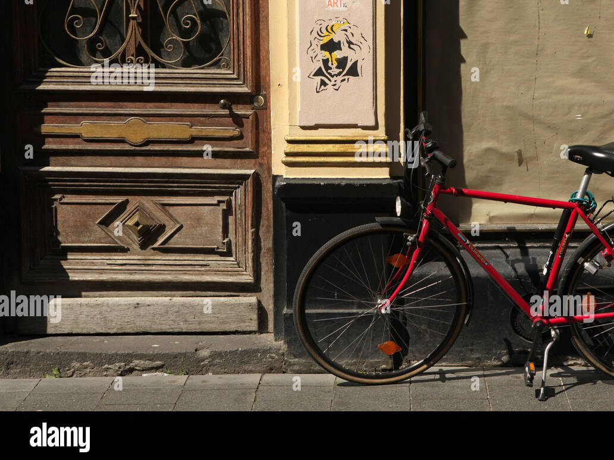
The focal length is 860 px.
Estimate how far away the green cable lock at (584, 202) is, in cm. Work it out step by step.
Edges: (572, 192), (596, 208)
Actual size ~ 14.4 cm
Apparent size = sqrt((596 - 572)**2 + (208 - 192)**2) = 29 px
Depth = focal length * actual size / apparent size = 860 * 14.4 / 29 = 427.0 cm
